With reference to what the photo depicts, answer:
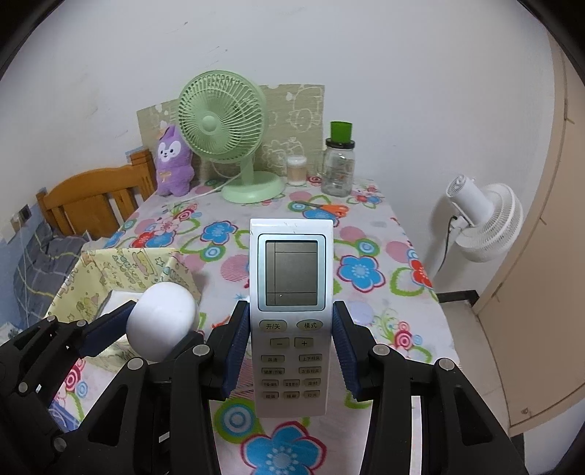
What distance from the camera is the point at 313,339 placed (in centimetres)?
11.3

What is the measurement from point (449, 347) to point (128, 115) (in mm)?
1002

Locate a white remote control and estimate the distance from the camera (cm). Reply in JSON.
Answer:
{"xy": [291, 314], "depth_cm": 11.3}

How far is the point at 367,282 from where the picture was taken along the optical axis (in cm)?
33.7

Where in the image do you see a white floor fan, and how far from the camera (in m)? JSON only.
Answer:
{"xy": [482, 219], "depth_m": 0.496}

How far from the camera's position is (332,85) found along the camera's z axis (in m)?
0.48

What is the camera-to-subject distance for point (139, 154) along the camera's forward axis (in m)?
0.56

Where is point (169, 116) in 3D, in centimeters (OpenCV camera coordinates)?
(-37.2, -41.5, 53.2)

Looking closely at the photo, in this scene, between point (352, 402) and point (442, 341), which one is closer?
point (352, 402)

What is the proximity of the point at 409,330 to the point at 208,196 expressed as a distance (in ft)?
1.84

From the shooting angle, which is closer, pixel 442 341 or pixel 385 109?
pixel 442 341

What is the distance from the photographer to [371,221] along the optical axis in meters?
0.47

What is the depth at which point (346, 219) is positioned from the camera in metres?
0.47

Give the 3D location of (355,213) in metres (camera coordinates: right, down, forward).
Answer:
(0.146, -0.083, 0.489)

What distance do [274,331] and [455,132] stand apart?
0.81m

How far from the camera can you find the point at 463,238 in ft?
1.87

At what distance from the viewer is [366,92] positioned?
0.49 m

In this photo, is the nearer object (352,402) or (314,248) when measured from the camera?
(314,248)

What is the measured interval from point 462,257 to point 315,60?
3.409ft
